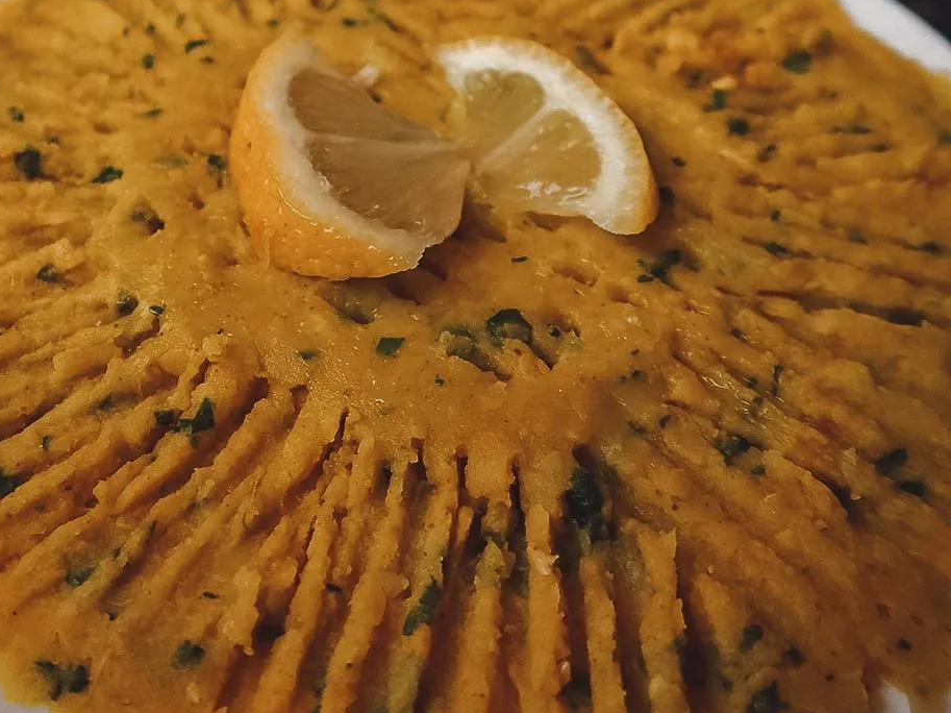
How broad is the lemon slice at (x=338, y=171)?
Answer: approx. 5 cm
